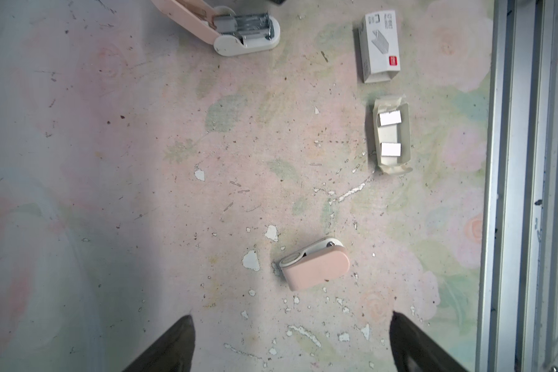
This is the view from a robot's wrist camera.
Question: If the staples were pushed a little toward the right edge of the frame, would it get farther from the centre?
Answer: Yes.

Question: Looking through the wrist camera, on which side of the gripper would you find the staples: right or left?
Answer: Right.

